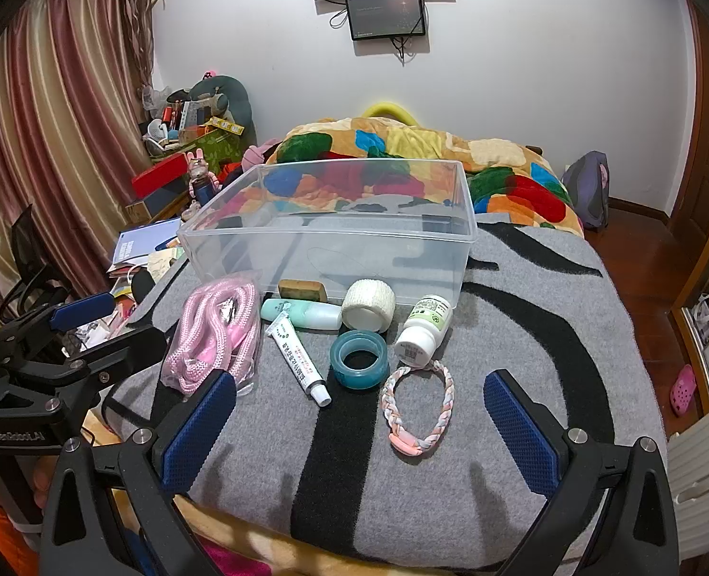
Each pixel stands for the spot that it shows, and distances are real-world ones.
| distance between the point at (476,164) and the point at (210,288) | 75.7 cm. |
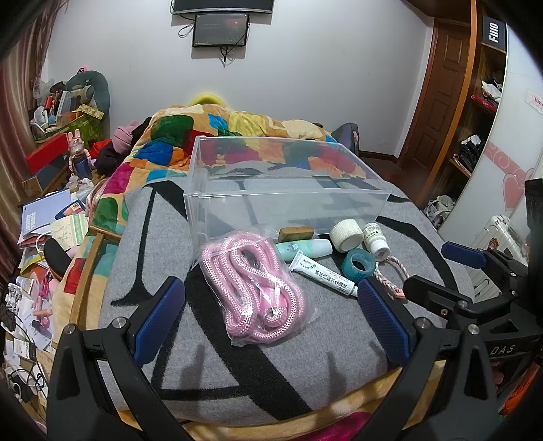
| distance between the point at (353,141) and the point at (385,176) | 58.5 cm. |
